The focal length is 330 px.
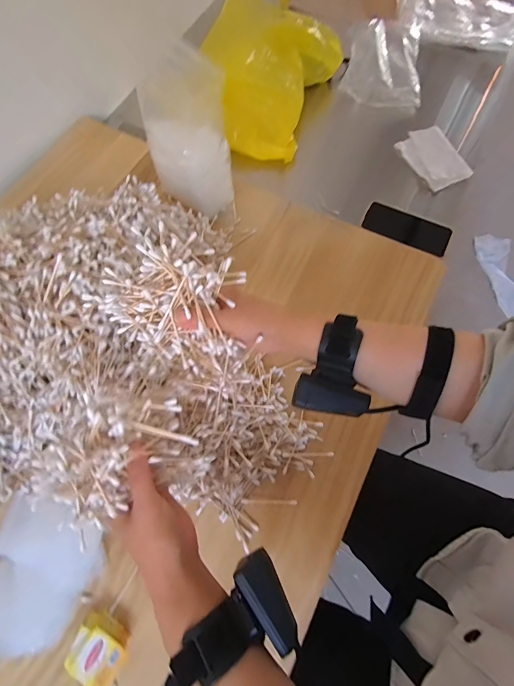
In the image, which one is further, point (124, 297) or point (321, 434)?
point (321, 434)

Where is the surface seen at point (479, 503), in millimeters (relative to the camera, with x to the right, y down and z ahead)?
(296, 214, 439)

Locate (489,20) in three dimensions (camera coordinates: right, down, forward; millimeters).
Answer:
(615, -852, 873)

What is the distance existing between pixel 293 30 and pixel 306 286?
576 mm

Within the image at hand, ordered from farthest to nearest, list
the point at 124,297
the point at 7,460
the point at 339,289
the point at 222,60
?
the point at 222,60 → the point at 339,289 → the point at 7,460 → the point at 124,297

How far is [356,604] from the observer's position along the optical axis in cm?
63.7

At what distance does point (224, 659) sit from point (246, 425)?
0.733 feet

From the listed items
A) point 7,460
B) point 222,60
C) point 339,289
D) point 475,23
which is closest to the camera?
point 7,460

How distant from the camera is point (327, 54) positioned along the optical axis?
2.491 ft

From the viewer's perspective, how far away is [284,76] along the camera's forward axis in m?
0.70

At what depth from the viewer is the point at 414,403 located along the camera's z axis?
30.4cm

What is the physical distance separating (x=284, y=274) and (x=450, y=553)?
1.449 ft

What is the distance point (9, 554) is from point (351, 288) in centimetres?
59.0

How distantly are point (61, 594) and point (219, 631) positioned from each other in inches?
10.68

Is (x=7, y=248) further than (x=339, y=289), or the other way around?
(x=339, y=289)

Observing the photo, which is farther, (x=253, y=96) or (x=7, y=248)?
(x=253, y=96)

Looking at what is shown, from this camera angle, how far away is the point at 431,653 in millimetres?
312

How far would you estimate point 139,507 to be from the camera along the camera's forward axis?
27.5cm

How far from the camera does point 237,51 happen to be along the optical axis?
2.218 ft

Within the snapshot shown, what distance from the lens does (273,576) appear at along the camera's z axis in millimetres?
290

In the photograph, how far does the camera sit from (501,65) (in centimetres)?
84.2

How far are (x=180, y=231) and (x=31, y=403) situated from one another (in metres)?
0.29

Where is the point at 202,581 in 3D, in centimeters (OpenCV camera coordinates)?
(-4.5, 20.0, 27.6)
